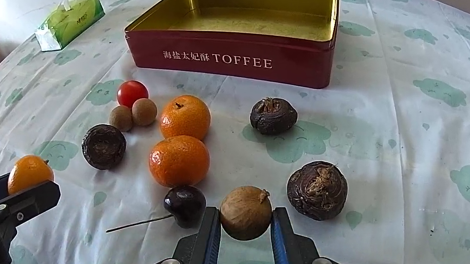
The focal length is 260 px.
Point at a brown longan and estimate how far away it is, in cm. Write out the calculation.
Position in the image: (246, 212)
Edge pixels: (245, 185), (245, 240)
Size in the image = 240 - 185 = 55 px
Actual size ~ 2.5 cm
Depth = focal length * actual size / size in the image = 260 * 2.5 / 55 = 11.8 cm
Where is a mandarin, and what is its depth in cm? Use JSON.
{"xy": [30, 174], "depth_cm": 13.1}
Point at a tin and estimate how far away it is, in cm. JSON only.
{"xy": [238, 59], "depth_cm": 24.5}
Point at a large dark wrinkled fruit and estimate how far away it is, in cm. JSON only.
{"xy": [317, 190], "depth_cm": 15.2}
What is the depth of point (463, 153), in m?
0.182
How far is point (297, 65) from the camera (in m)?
0.228
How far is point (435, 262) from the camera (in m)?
0.132
